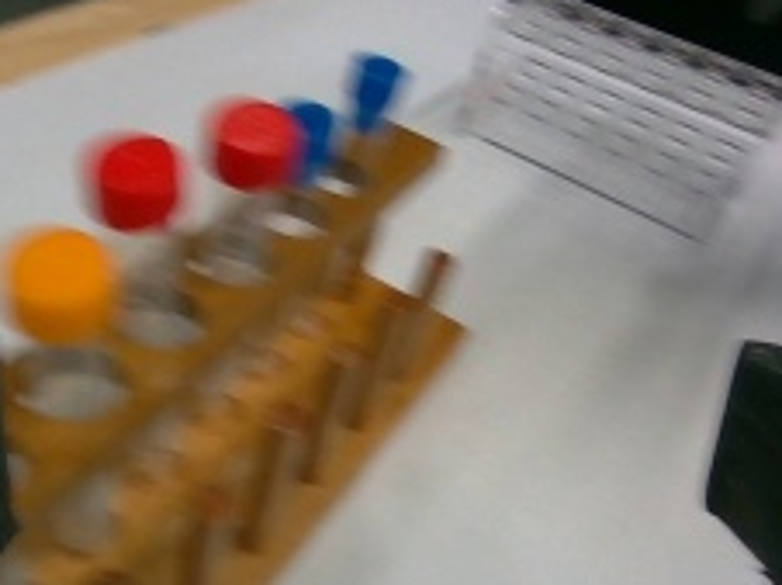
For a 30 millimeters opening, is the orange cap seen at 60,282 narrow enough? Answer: yes
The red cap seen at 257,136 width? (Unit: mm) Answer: 19 millimeters
